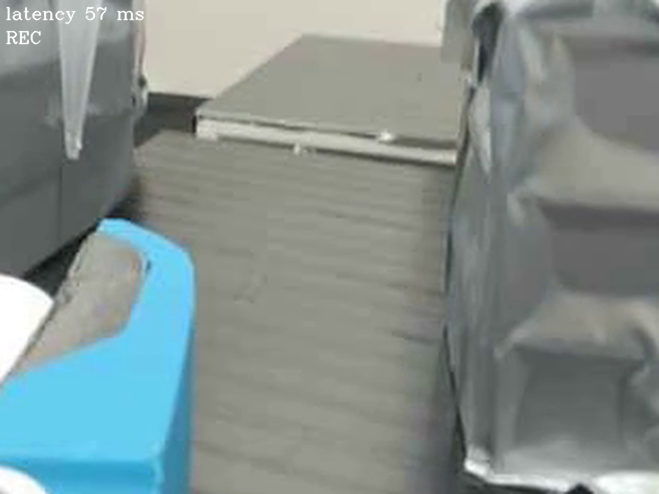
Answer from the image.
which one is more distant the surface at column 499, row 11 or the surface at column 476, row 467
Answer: the surface at column 476, row 467
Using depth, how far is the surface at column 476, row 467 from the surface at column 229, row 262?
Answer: about 131 mm
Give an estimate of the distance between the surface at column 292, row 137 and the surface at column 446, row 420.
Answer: about 255 mm
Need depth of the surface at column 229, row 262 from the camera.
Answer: about 335 mm
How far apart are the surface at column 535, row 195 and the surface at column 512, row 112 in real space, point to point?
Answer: about 20 mm
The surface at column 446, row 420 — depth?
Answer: about 256 mm
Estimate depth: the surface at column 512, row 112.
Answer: about 200 mm
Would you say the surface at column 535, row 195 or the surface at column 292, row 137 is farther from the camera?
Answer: the surface at column 292, row 137
